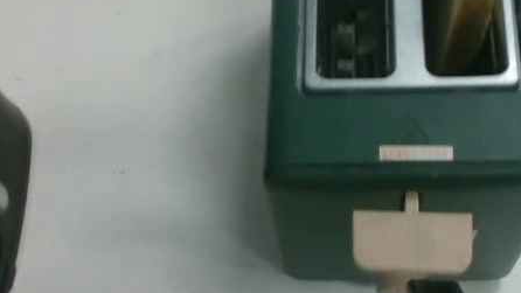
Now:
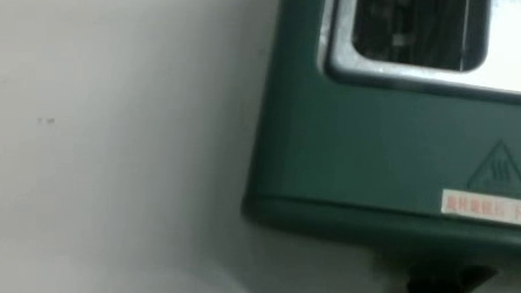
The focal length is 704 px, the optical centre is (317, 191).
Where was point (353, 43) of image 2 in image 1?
[317, 72]
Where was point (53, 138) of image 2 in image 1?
[124, 183]
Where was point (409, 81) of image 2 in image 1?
[352, 88]
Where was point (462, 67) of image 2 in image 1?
[384, 75]
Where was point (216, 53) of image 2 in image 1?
[234, 106]
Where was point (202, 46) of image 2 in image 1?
[223, 102]
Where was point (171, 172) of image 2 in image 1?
[212, 195]
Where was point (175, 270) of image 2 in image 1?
[225, 264]
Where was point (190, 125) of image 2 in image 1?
[222, 160]
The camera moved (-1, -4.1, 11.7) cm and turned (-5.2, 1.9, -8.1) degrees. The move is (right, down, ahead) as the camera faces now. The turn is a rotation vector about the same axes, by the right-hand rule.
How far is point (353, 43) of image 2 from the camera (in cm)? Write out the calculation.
Match in image 1: (317, 72)
Lens distortion: small
With the camera's turn undone = (317, 72) rotated by (5.2, -1.9, 8.1) degrees = (315, 5)
Disparity in x = 315 - 353 = -38 px
Pixels from centre = 315 - 317 = -2 px
Depth = (focal length * move right - pixels from centre * move ahead) / disparity = (704 * (-1) - (-2) * 11.7) / (-38) = (-704 - (-23.4)) / (-38) = -680.6 / (-38) = 17.9 cm
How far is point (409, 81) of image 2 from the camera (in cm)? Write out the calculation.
Match in image 1: (352, 88)
Lens distortion: small
With the camera's turn undone = (352, 88) rotated by (5.2, -1.9, 8.1) degrees = (348, 27)
Disparity in x = 348 - 409 = -61 px
Pixels from centre = 348 - 317 = 31 px
Depth = (focal length * move right - pixels from centre * move ahead) / disparity = (704 * (-1) - 31 * 11.7) / (-61) = (-704 - 362.7) / (-61) = -1066.7 / (-61) = 17.5 cm
